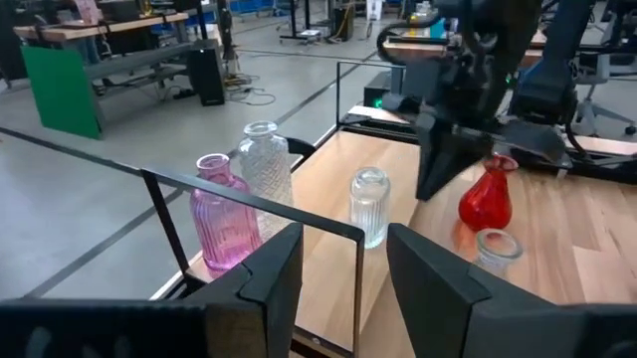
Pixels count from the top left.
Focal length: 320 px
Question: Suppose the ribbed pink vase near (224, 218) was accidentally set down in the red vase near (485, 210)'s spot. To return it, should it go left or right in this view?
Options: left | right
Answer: left

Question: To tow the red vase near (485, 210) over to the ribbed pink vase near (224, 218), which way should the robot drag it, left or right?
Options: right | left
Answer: left

